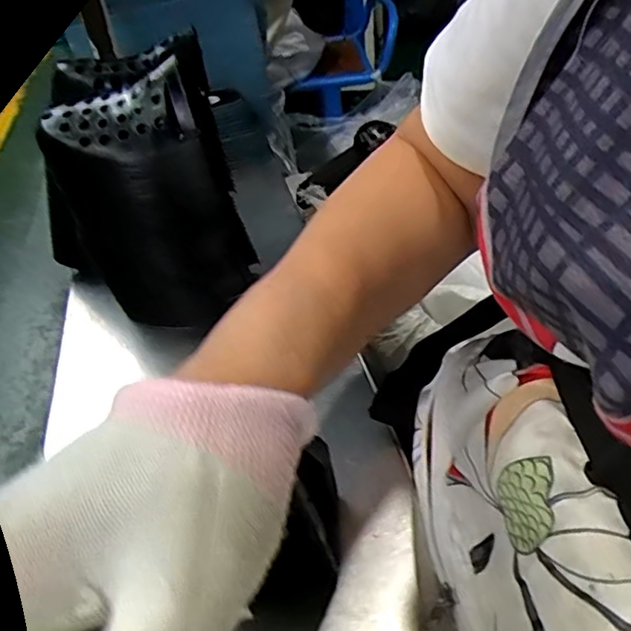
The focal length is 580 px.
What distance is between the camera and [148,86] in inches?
15.27

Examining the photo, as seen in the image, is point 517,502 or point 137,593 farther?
point 517,502

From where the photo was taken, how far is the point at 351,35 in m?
1.63

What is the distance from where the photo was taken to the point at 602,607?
0.19 meters

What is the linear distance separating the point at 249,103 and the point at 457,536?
0.57 meters

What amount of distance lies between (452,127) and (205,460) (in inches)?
7.79

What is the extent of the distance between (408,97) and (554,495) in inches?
51.31

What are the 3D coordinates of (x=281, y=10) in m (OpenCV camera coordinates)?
(-0.074, -0.667, 1.263)

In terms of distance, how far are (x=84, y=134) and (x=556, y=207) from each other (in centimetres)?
33.6

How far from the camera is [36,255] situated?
0.63 m

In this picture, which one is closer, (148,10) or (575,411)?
(575,411)

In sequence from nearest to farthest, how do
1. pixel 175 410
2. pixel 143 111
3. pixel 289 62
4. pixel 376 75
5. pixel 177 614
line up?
pixel 177 614 < pixel 175 410 < pixel 143 111 < pixel 289 62 < pixel 376 75

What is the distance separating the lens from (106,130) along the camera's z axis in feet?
1.28

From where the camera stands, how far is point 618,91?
0.15 m

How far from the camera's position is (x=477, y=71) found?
10.08 inches

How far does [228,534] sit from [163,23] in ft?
1.99

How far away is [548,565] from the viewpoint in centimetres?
21.2

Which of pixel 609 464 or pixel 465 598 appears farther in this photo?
pixel 465 598

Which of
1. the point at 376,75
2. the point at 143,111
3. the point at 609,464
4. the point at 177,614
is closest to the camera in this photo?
the point at 177,614

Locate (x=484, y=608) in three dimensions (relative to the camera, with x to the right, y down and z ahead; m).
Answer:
(0.071, 0.122, 0.242)

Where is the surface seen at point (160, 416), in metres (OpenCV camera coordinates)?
(-0.040, 0.026, 0.149)

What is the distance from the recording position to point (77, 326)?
640 mm
